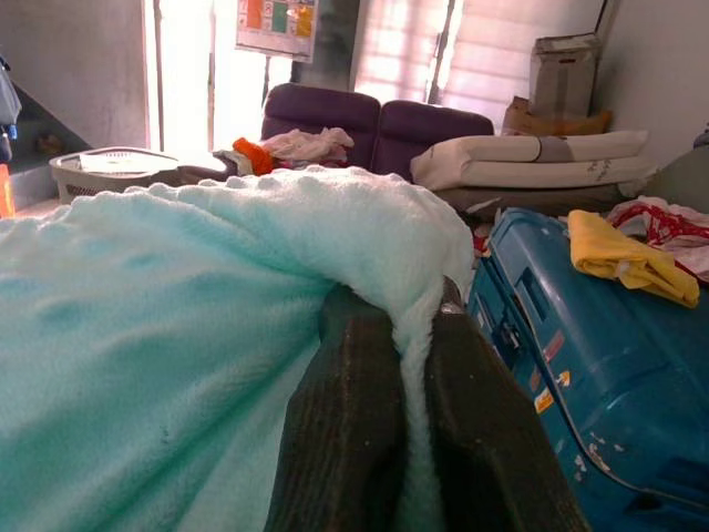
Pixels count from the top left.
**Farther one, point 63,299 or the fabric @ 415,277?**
Point 63,299.

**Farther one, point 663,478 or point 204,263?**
Point 663,478.

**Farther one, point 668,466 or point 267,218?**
Point 668,466.

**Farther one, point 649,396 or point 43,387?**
Point 649,396.

